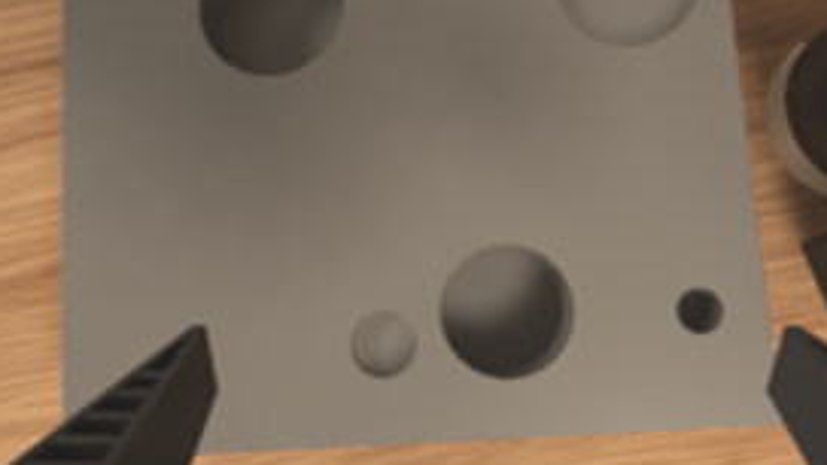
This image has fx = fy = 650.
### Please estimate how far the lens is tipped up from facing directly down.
approximately 7 degrees

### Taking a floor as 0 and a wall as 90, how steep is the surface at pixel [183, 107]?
approximately 0 degrees

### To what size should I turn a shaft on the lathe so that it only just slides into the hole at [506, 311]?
approximately 4 cm

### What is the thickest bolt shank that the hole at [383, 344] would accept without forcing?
approximately 2 cm

